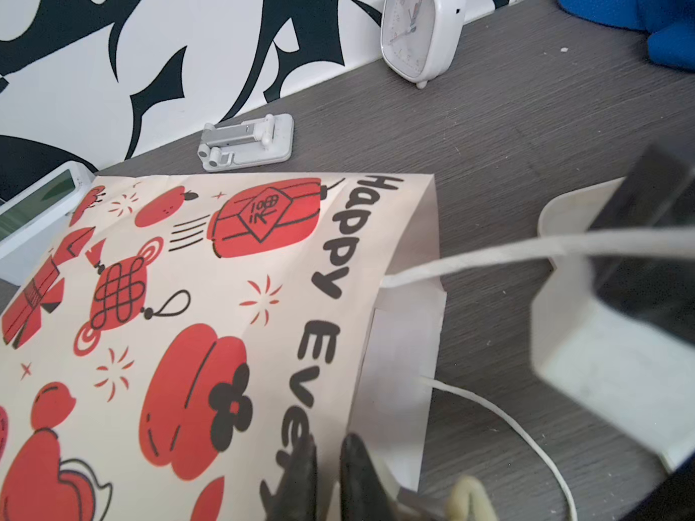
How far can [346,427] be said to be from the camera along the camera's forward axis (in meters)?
0.095

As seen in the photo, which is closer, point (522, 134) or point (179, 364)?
point (179, 364)

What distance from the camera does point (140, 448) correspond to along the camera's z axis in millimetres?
129

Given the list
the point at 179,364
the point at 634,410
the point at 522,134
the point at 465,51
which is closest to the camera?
the point at 634,410

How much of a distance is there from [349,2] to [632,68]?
316 millimetres

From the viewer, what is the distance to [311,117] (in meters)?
0.416

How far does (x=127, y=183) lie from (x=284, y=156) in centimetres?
18.4

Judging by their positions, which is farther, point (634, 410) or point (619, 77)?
point (619, 77)

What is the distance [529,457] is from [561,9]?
1.558 ft

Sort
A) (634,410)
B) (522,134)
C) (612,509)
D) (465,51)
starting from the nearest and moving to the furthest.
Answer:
1. (634,410)
2. (612,509)
3. (522,134)
4. (465,51)

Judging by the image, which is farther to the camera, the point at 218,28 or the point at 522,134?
the point at 218,28

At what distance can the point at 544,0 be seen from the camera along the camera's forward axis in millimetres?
445

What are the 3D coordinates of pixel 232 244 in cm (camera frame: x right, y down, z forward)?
(-5.6, -0.8, 16.2)

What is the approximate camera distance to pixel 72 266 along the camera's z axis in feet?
0.636

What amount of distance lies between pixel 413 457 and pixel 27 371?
0.745 feet

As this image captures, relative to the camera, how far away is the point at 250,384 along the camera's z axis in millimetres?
123

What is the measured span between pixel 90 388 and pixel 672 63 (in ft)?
1.754

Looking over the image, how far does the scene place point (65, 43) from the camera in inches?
13.94

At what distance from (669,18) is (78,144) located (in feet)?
2.256

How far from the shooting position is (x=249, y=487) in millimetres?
104

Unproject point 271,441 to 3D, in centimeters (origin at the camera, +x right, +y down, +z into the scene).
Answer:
(-2.5, 5.4, 10.6)

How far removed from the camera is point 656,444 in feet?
0.212

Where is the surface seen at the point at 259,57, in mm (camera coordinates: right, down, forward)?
(-115, -246, 432)
